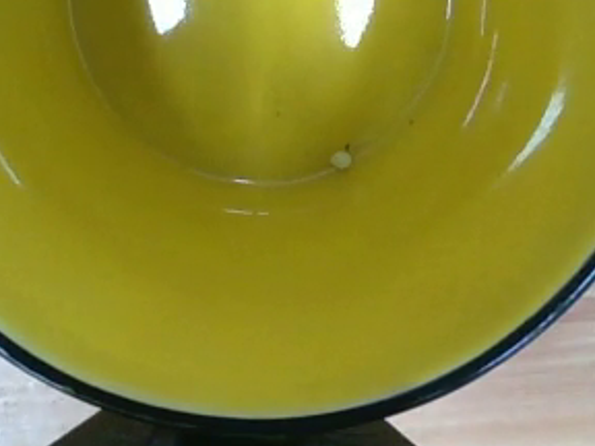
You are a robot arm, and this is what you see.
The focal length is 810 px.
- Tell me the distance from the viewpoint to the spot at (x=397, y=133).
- 0.130 meters
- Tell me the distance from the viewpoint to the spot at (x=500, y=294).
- 0.088 meters
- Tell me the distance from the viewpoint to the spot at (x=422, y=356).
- 0.087 meters
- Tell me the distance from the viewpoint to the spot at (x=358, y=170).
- 0.129 meters
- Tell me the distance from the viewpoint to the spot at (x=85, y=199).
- 0.109 meters
